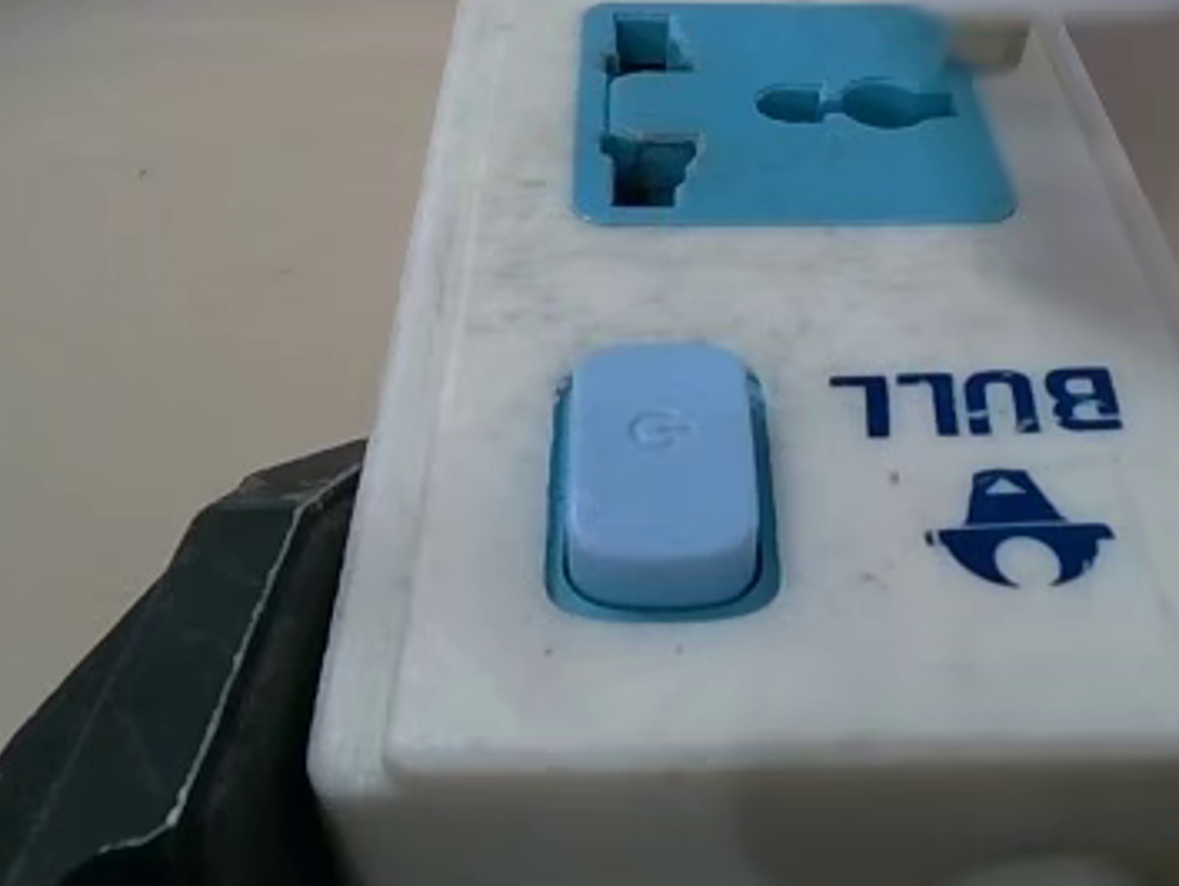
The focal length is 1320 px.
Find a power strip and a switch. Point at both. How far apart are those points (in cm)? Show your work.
Power strip: at (834, 614), depth ≈ 6.7 cm
Switch: at (657, 464), depth ≈ 7.0 cm
Difference in the image plane ≈ 1.2 cm
Depth difference = 7.0 - 6.7 = 0.3 cm
Total distance = sqrt(difference in the image plane^2 + depth difference^2) = sqrt(1.2^2 + 0.3^2) = 1.2 cm
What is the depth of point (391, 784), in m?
0.062
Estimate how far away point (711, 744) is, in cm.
6.2
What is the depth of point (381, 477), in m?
0.074
